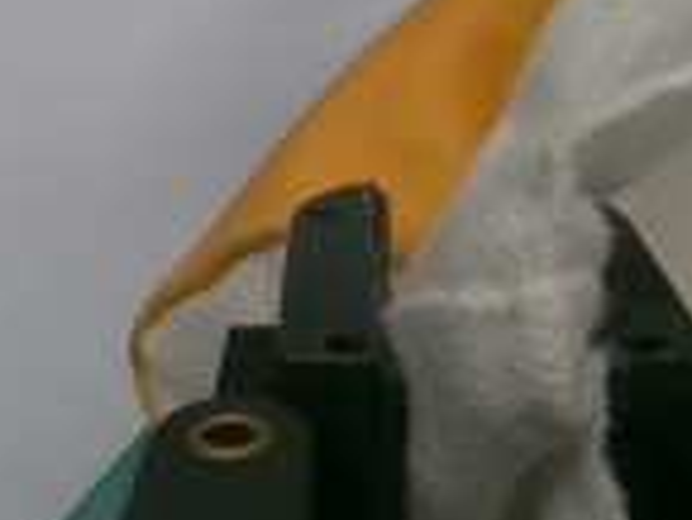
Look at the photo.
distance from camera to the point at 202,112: 7 inches
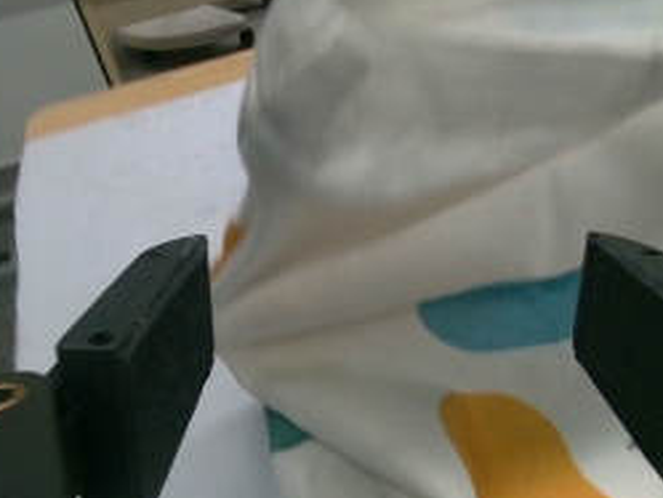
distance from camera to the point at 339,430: 8 inches
